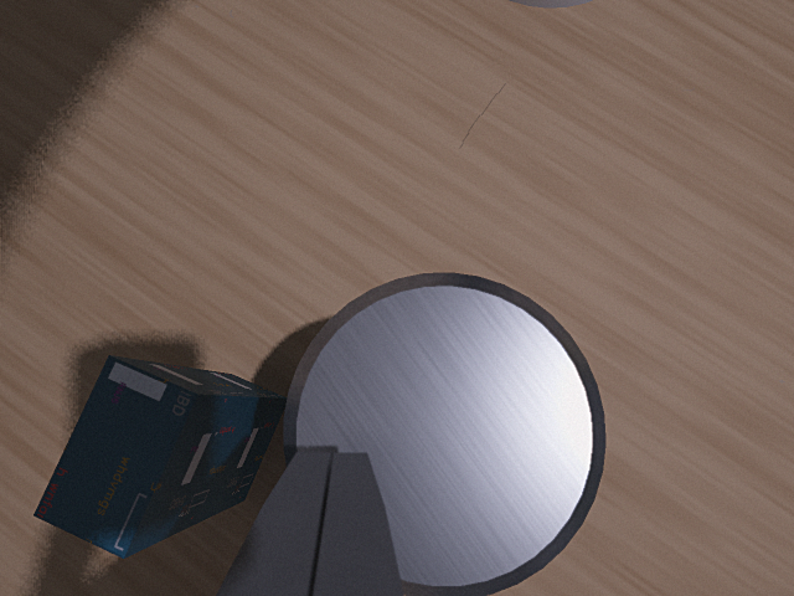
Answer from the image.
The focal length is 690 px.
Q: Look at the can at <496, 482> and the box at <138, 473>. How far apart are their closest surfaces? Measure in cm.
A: 2 cm
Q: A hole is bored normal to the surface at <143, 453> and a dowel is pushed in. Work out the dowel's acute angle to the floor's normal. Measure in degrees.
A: 0°
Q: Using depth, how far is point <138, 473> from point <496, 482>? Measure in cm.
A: 8 cm
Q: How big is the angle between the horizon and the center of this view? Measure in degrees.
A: 80°
